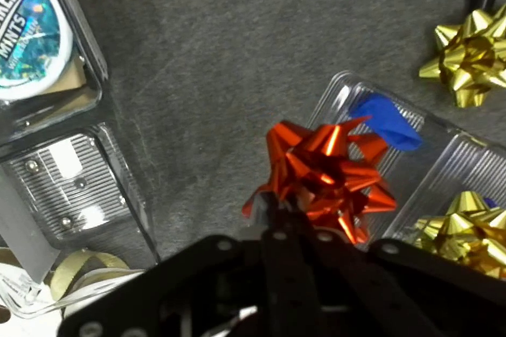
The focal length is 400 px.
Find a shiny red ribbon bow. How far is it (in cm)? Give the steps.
Location: (328, 170)
Edge pixels: (268, 157), (384, 186)
Size in pixels = √((384 - 268)² + (186 - 157)²) = 120 px
Actual size ≈ 4.9 cm
Distance = focal length × actual size / size in pixels = 400 × 4.9 / 120 = 16.3 cm
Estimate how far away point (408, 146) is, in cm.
29.3
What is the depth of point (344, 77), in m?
0.287
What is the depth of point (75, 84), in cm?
24.5
